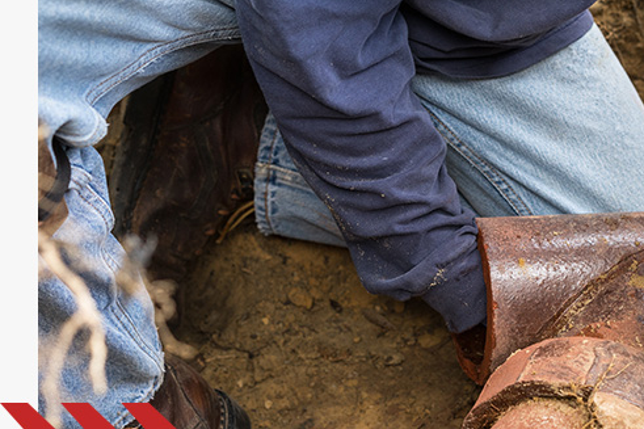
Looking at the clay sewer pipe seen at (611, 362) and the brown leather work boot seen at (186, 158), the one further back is the brown leather work boot.
